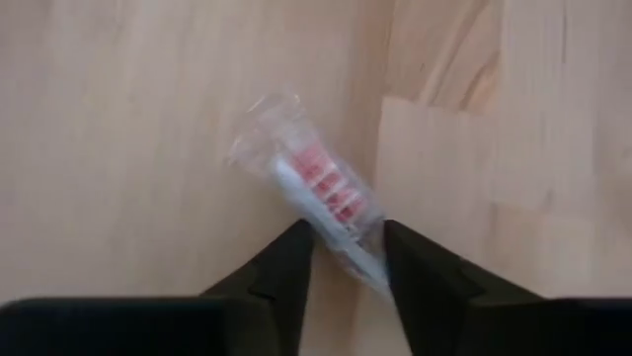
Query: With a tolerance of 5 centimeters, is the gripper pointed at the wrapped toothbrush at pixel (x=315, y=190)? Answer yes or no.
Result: Yes.
